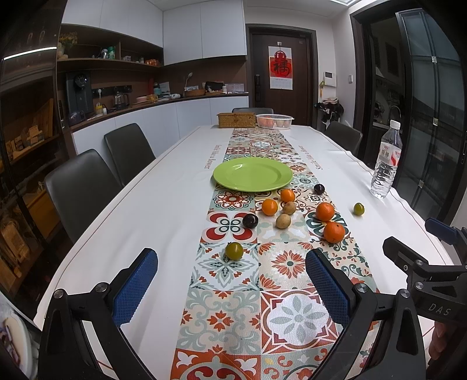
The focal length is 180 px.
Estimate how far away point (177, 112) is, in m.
2.000
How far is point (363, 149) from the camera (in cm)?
168.4
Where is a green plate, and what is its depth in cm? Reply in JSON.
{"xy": [250, 174], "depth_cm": 51.1}
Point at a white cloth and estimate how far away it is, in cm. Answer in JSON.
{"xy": [159, 211], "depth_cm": 38.7}
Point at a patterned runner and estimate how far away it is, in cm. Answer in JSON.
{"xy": [255, 318], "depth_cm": 18.6}
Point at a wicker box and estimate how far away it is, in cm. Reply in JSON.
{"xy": [247, 119], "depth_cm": 112.6}
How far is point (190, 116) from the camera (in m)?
2.034
